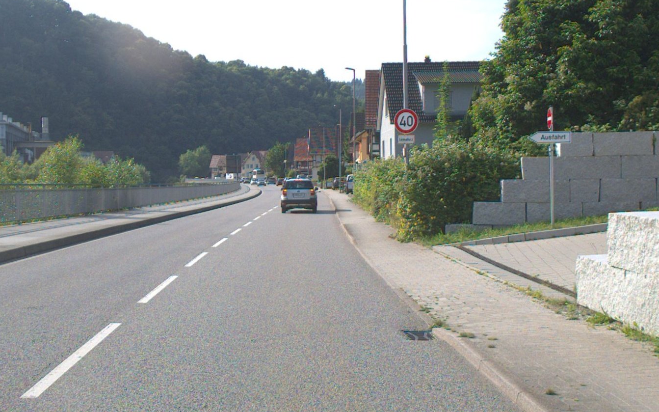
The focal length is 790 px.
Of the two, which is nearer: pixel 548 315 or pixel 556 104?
pixel 548 315

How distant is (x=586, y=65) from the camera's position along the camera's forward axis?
20.3 m

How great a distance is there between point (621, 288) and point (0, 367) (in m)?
5.83

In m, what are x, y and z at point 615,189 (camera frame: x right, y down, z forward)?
(6.45, -0.37, 18.34)

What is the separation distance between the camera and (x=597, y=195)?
60.3 ft

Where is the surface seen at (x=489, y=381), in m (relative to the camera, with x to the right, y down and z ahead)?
(1.25, 1.30, 6.33)

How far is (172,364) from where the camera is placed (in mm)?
6748

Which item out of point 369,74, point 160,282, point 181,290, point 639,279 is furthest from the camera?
point 369,74

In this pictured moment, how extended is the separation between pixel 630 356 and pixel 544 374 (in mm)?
983

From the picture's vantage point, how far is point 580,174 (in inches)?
725

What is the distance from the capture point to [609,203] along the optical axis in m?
18.3

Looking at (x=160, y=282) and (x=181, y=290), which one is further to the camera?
(x=160, y=282)

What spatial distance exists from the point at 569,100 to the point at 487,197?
11.2 feet

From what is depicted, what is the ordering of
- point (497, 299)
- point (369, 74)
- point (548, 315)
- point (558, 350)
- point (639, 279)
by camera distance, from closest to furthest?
1. point (558, 350)
2. point (639, 279)
3. point (548, 315)
4. point (497, 299)
5. point (369, 74)

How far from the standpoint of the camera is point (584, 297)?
352 inches

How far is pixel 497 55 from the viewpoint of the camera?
2253 centimetres

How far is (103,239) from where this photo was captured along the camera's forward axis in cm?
2112

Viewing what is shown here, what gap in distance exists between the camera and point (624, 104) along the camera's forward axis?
19.6 metres

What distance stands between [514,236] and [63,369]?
40.3 feet

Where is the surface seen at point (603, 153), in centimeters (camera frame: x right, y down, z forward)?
(620, -113, 1836)

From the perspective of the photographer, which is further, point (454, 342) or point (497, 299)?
point (497, 299)

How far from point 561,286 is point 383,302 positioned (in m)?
2.56

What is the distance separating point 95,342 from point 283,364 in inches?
76.9
